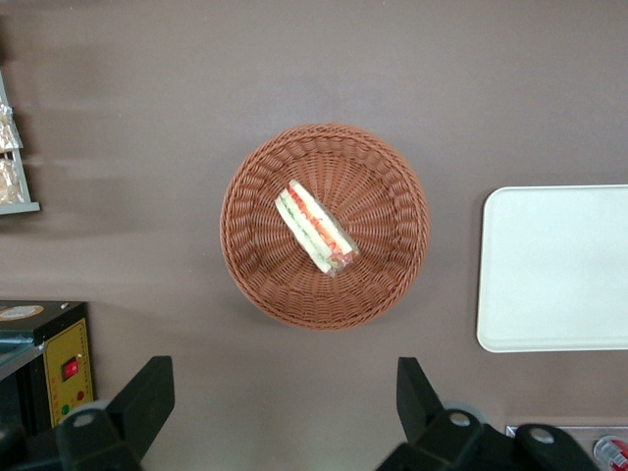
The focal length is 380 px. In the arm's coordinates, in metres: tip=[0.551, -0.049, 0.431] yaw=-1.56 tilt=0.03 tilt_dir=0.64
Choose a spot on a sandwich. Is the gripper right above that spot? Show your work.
Sandwich: at (314, 227)
Where the gripper would land: (309, 244)
Offset right in the picture ≈ 0.006 m
Offset up in the picture ≈ 0.022 m
Picture right, in the arm's axes = (cos(yaw), sin(yaw)) = (cos(-1.56), sin(-1.56)) = (0.011, -1.000)
Picture up, in the arm's axes = (-sin(yaw), cos(yaw)) = (1.000, 0.011)
Move = offset right × picture right + offset up × picture up = 0.006 × (0.011, -1.000) + 0.022 × (1.000, 0.011) = (0.022, -0.006) m
Target = tip + move = (0.551, -0.049) + (0.022, -0.006) = (0.573, -0.055) m
Length of the move = √(0.022² + (-0.006)²) = 0.023 m
Lined up (within 0.02 m)? 0.023 ≥ 0.02, so no
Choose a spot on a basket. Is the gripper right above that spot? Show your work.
Basket: at (255, 255)
Where the gripper would land: (309, 244)
Offset right in the picture ≈ -0.085 m
Offset up in the picture ≈ -0.031 m
Picture right, in the arm's axes = (cos(yaw), sin(yaw)) = (cos(-1.56), sin(-1.56)) = (0.011, -1.000)
Picture up, in the arm's axes = (-sin(yaw), cos(yaw)) = (1.000, 0.011)
Move = offset right × picture right + offset up × picture up = -0.085 × (0.011, -1.000) + (-0.031) × (1.000, 0.011) = (-0.032, 0.085) m
Target = tip + move = (0.551, -0.049) + (-0.032, 0.085) = (0.519, 0.036) m
Length of the move = √((-0.032)² + 0.085²) = 0.091 m
Lined up (within 0.02 m)? 0.091 ≥ 0.02, so no
